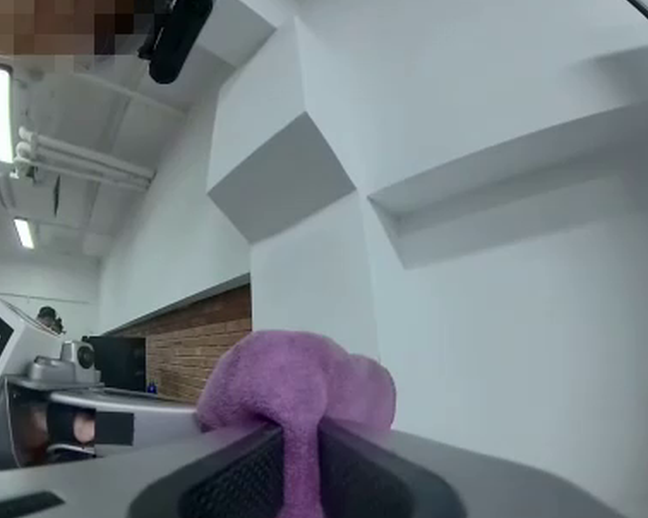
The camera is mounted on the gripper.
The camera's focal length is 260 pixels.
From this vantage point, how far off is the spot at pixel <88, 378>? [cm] 13.4 centimeters
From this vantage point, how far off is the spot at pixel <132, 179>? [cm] 213.1 centimeters
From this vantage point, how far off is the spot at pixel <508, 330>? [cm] 48.1 centimeters
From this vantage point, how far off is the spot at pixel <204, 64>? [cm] 157.2 centimeters
